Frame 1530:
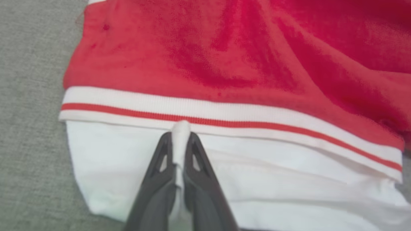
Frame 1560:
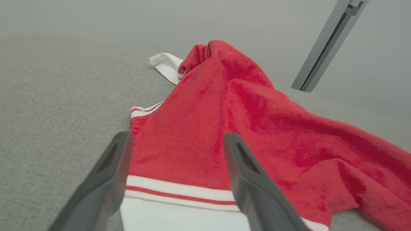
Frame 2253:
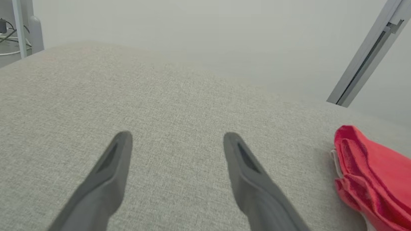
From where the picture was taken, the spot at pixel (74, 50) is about 396 mm away.
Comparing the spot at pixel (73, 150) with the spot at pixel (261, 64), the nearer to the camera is the spot at pixel (73, 150).
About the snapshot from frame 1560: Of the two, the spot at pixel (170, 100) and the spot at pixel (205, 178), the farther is the spot at pixel (170, 100).
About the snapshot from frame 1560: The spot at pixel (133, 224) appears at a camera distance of 162 mm.
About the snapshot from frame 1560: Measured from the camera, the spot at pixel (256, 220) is 72 mm away.
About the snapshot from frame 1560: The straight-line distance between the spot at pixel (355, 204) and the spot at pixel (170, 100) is 191 mm.
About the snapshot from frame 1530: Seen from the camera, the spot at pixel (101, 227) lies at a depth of 89 mm.
